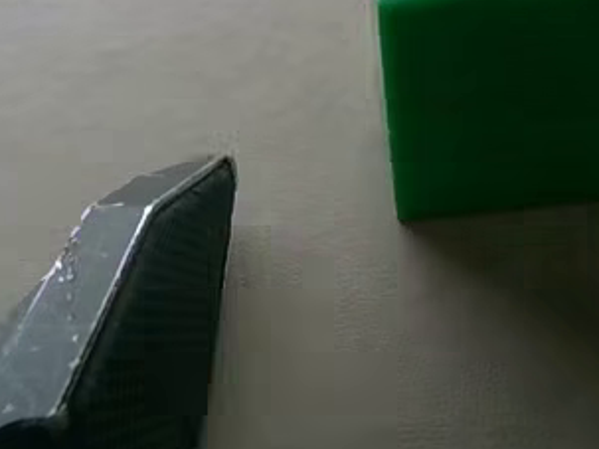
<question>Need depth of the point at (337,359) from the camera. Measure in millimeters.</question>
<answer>96 mm.</answer>
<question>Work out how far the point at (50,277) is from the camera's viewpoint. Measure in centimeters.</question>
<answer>7.3 cm.</answer>
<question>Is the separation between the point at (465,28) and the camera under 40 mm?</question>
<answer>Nope.</answer>
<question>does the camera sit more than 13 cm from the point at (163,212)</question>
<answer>Nope.</answer>
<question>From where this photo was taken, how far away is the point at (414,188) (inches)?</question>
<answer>3.9 in.</answer>
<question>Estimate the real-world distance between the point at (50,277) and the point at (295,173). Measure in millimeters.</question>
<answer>47 mm.</answer>
